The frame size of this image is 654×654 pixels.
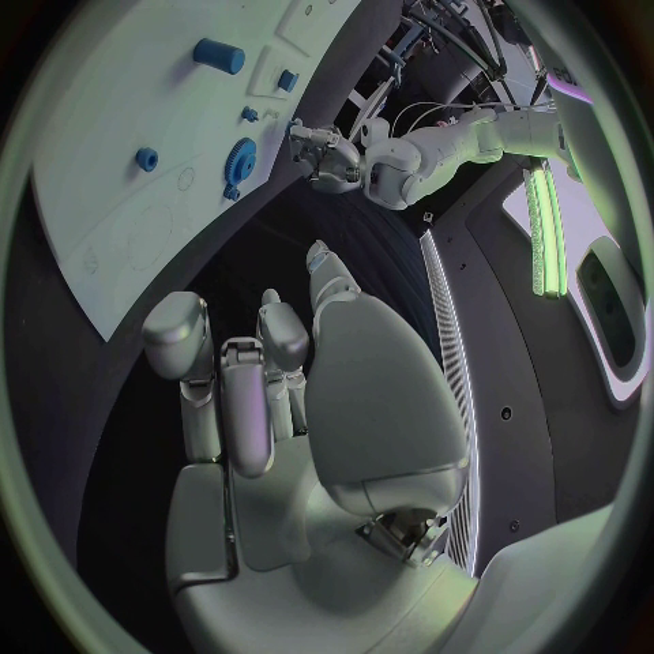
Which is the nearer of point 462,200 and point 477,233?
point 477,233

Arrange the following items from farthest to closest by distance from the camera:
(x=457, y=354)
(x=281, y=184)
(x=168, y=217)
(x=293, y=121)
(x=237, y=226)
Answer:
(x=457, y=354), (x=281, y=184), (x=237, y=226), (x=293, y=121), (x=168, y=217)

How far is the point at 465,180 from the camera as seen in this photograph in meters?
1.99

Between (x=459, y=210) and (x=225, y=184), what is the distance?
125.09 inches

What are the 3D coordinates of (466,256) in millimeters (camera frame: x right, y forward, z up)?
(1733, 1749, 670)

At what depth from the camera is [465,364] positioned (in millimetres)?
1312

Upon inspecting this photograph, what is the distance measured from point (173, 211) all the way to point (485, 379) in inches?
70.34

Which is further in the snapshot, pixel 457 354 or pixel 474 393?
pixel 457 354

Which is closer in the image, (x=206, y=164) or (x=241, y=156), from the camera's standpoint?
(x=206, y=164)

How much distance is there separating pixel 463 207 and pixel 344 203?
2.08 metres

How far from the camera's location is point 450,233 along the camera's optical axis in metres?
2.17

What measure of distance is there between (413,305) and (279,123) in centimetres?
149.6

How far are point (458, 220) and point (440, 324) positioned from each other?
1.49 meters

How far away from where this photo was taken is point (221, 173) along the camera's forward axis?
0.647 feet

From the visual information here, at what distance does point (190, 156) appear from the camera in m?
0.13

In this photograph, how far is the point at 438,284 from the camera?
79.72 inches

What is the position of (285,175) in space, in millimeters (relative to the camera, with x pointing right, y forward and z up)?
(-109, 474, 362)

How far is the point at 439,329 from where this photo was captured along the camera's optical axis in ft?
5.58

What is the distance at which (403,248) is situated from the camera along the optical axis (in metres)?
2.01

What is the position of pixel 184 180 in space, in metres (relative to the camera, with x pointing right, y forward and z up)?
(-0.148, 0.142, 0.126)

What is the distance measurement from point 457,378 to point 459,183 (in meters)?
2.48

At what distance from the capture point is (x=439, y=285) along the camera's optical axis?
199.3 centimetres

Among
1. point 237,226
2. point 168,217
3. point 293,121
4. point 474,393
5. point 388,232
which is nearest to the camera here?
point 168,217
